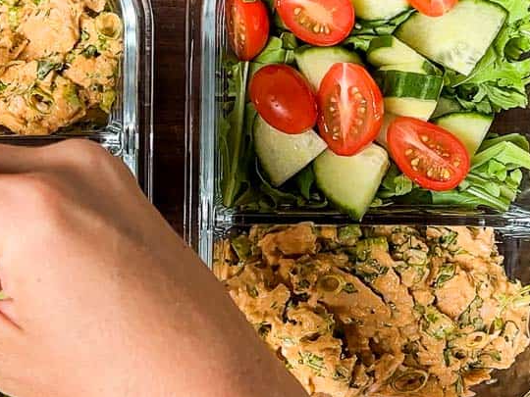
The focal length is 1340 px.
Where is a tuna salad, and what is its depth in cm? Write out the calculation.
Pixel: (381, 306)
Endpoints: (218, 277), (527, 329)
Size in pixels = sqrt((527 - 218)^2 + (329 - 277)^2) = 313 px
Physical size: about 12.1 cm
Depth = focal length * physical size / size in pixels = 1340 * 12.1 / 313 = 51.8 cm
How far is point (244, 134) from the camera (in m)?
0.52
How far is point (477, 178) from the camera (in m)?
0.53
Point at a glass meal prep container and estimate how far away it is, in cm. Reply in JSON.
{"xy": [515, 228], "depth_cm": 52.5}
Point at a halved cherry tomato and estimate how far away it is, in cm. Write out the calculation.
Pixel: (348, 108)
Endpoints: (347, 63), (348, 154)
Size in pixels = sqrt((348 - 347)^2 + (154 - 63)^2) = 91 px
Physical size: about 3.5 cm
Depth = focal length * physical size / size in pixels = 1340 * 3.5 / 91 = 51.5 cm
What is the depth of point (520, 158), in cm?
52.0
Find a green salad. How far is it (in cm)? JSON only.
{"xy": [378, 83], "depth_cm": 51.9}
